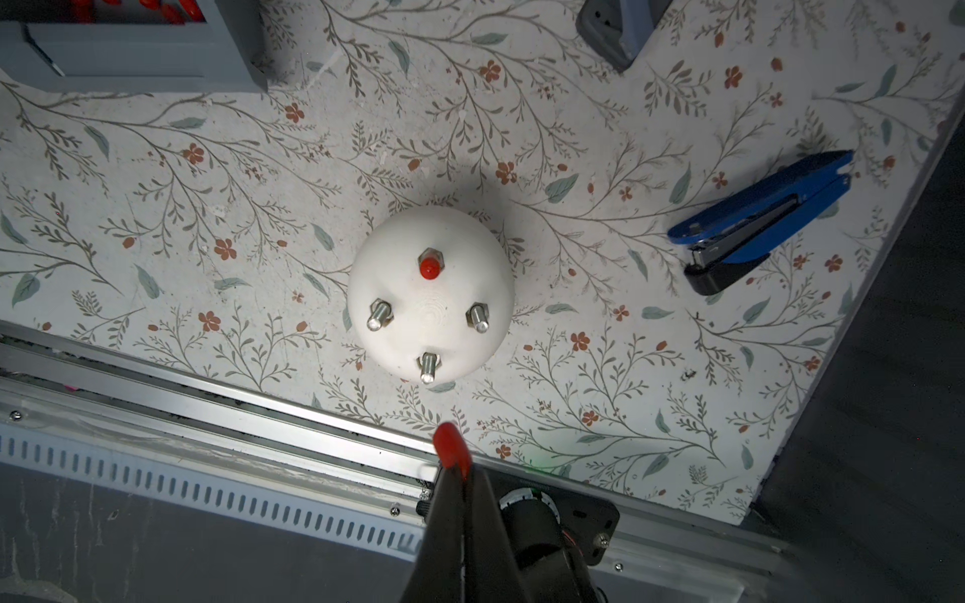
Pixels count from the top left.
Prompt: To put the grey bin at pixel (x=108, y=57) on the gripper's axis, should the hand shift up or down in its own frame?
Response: up

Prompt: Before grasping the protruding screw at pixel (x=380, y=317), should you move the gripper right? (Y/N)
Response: N

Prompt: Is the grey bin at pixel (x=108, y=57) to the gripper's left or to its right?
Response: left

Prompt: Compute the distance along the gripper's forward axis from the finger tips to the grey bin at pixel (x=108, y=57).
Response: 0.192 m

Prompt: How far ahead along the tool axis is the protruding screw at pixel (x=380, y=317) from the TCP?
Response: 0.098 m

